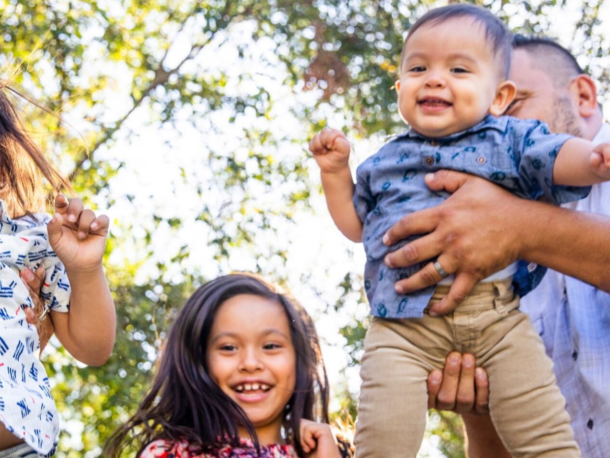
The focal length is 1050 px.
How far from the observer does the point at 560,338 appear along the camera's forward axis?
9.90 ft

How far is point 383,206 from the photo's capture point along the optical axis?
2.85 metres

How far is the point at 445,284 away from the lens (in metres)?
2.74

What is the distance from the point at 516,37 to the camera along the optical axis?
362cm

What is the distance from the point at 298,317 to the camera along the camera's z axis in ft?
11.2

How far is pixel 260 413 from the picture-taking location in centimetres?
312

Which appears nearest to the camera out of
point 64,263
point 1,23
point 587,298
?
point 64,263

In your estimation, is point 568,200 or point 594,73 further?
point 594,73

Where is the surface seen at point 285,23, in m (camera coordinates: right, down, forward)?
(-0.12, -1.21, 6.30)

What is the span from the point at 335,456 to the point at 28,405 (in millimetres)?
1095

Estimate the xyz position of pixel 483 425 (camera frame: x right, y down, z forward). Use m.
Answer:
(0.53, 0.59, 3.17)

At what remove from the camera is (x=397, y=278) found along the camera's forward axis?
2772mm

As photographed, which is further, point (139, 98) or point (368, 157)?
point (139, 98)

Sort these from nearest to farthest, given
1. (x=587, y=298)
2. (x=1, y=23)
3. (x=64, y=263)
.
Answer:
(x=64, y=263)
(x=587, y=298)
(x=1, y=23)

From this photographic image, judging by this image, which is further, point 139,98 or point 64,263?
point 139,98

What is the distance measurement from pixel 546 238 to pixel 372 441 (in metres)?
0.67

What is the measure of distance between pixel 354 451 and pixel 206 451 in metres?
0.50

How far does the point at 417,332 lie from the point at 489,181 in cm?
43

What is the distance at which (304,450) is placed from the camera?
3.11 metres

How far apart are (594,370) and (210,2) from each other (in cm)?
414

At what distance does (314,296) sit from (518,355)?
346 cm

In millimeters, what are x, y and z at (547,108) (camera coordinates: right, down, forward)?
(738, -365, 3289)

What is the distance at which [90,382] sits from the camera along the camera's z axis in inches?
227
